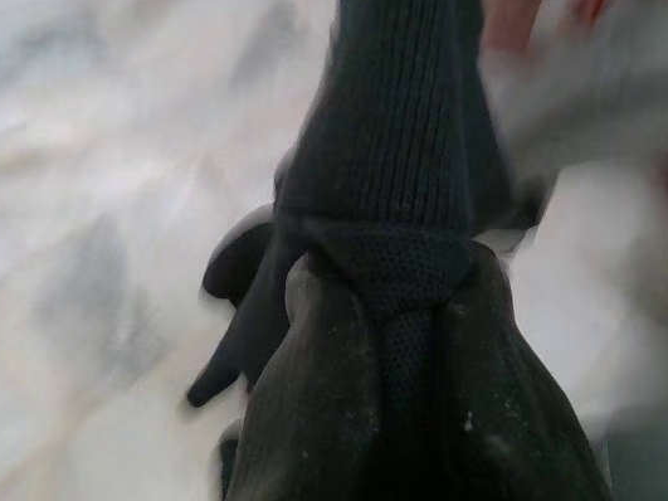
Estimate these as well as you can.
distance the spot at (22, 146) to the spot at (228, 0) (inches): 16.6
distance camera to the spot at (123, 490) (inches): 27.1
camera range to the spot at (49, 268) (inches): 29.7
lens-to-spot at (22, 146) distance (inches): 32.0
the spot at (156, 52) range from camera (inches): 33.9
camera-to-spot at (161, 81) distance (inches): 33.4
